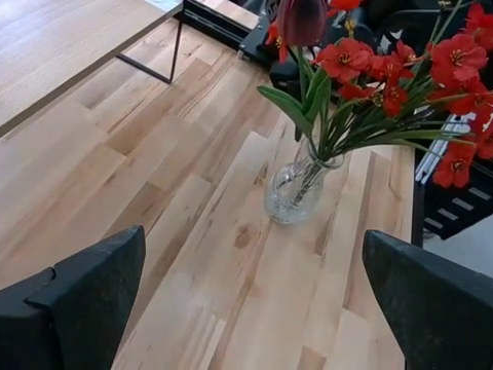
tool tip to the vase located at column 294, row 189: 0.34m.
